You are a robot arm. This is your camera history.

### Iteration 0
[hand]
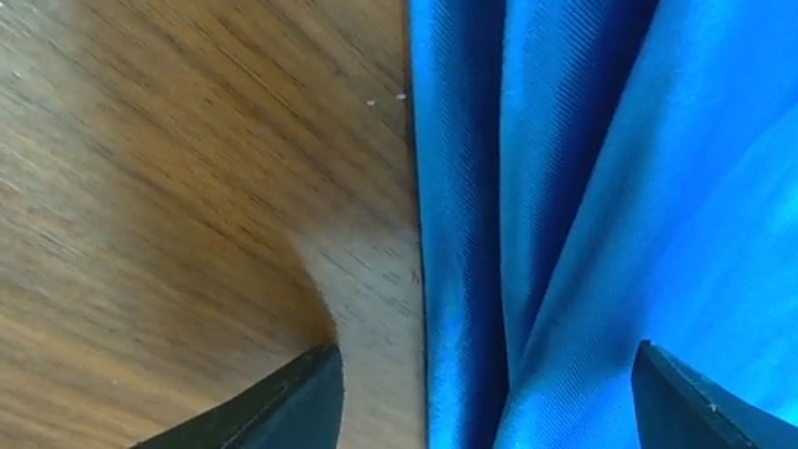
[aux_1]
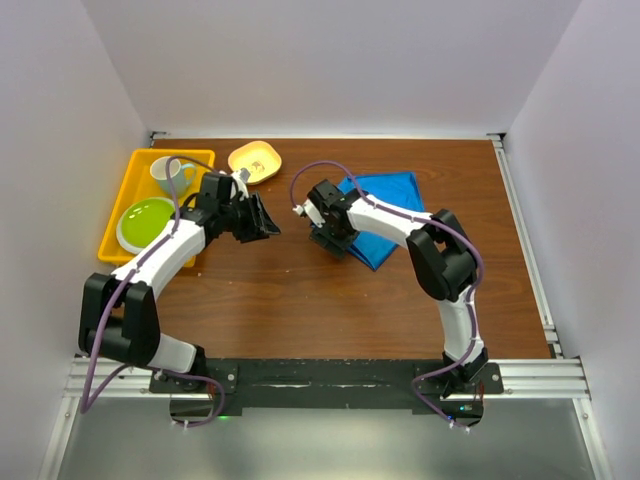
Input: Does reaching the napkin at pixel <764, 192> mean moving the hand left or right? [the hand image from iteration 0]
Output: right

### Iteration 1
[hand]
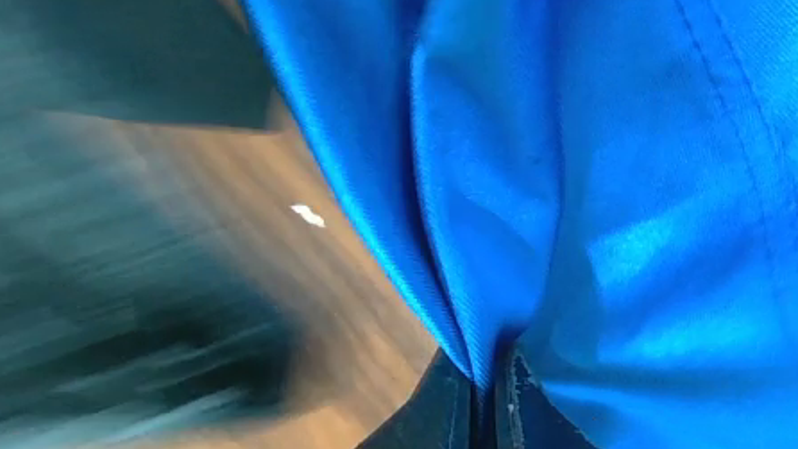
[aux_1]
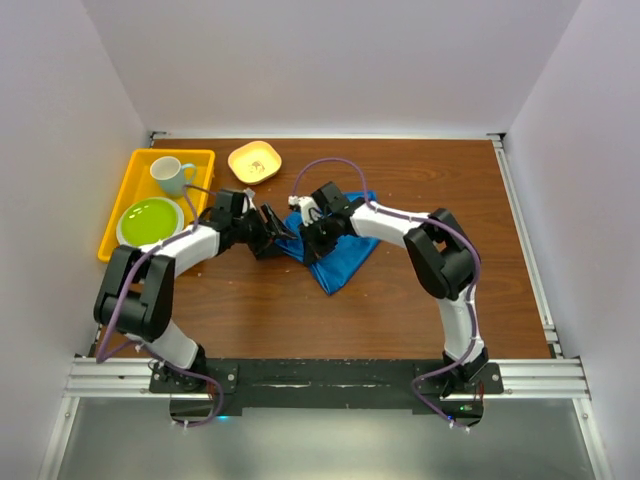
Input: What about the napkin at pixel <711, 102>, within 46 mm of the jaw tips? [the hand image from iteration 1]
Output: no
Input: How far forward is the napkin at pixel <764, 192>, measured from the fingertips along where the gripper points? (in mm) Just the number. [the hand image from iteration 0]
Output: 28
